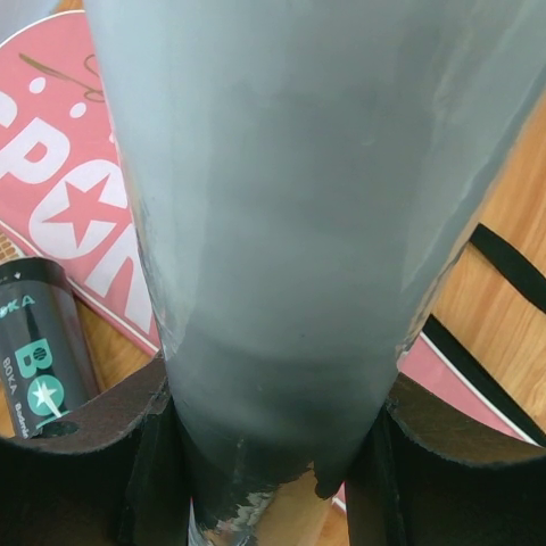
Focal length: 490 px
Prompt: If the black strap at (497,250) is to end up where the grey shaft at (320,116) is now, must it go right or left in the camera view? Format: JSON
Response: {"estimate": "left"}

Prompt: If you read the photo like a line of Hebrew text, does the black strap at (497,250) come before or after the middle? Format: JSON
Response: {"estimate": "before"}

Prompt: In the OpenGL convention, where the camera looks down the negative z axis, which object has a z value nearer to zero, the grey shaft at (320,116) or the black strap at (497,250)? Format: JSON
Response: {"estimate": "the grey shaft"}

